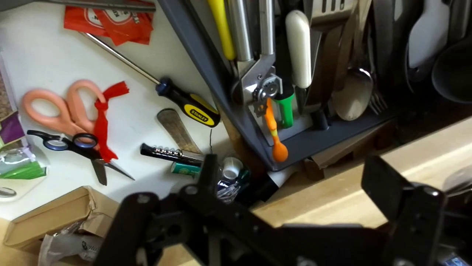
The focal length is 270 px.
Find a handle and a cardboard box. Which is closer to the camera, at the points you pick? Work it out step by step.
Handle: pixel (297, 26), depth ≈ 27.3 cm
Cardboard box: pixel (84, 205), depth ≈ 38.3 cm
Compare the depths: 27.3 < 38.3
Closer to the camera: handle
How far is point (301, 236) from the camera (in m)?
0.09
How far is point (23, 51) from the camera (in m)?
0.27
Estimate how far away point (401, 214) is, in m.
0.09
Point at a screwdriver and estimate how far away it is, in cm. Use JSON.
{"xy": [197, 109], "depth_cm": 35.6}
